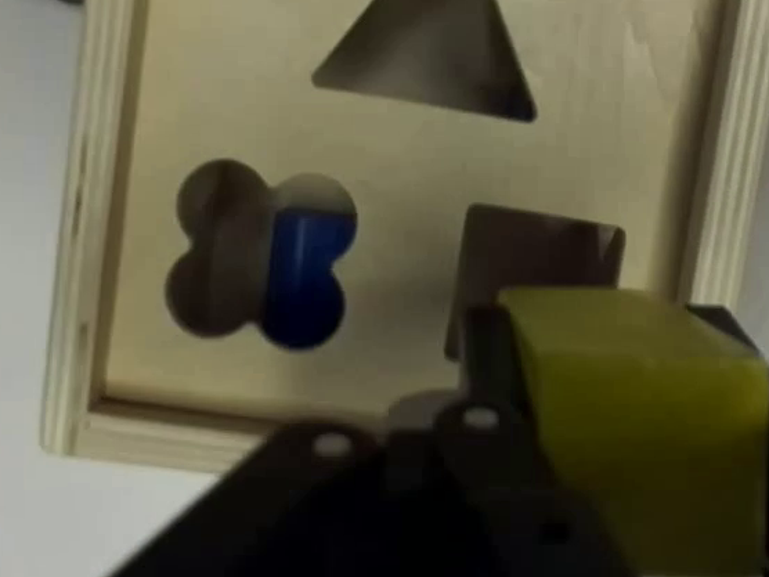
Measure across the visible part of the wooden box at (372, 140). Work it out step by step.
Physical span: about 14.3 cm
Opposite edges: (75, 108), (756, 183)
Apparent span = sqrt((756 - 75)^2 + (183 - 108)^2) = 685 px
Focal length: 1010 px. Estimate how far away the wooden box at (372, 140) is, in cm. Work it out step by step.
Depth = focal length * physical span / apparent span = 1010 * 14.3 / 685 = 21.1 cm
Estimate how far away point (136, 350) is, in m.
0.22
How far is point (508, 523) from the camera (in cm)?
9.8
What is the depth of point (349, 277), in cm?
21.7
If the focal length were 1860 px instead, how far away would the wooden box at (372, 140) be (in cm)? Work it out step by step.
Depth = focal length * physical span / apparent span = 1860 * 14.3 / 685 = 38.8 cm
